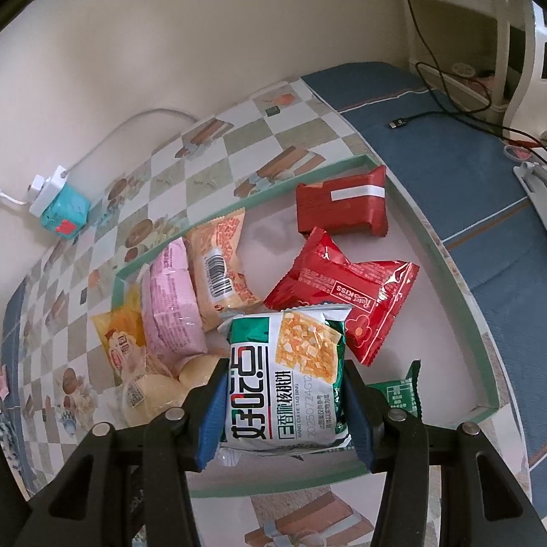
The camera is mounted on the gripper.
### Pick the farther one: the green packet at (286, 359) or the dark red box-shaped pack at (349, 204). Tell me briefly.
The farther one is the dark red box-shaped pack.

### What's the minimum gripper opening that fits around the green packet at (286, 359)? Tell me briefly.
1.8 inches, roughly.

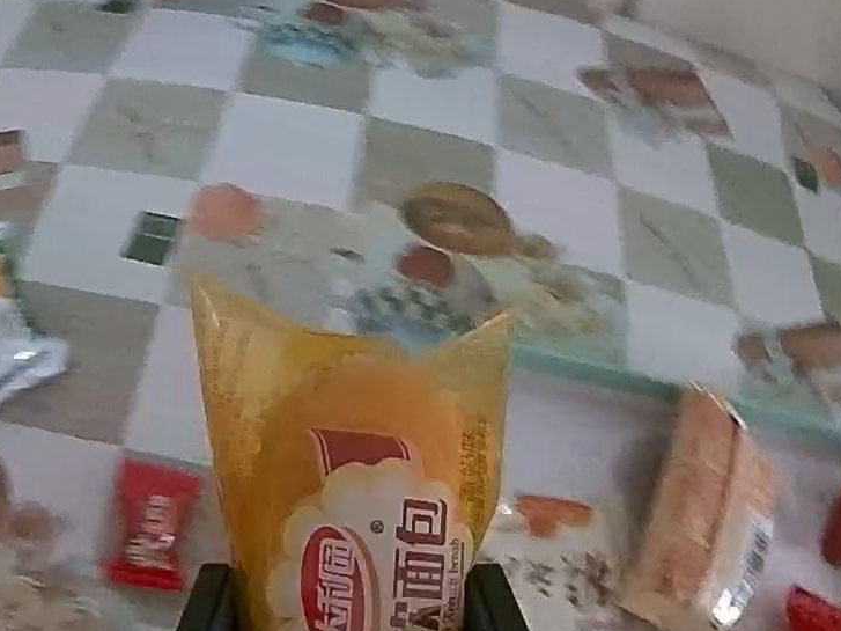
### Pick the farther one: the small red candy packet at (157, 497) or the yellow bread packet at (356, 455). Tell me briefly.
The farther one is the small red candy packet.

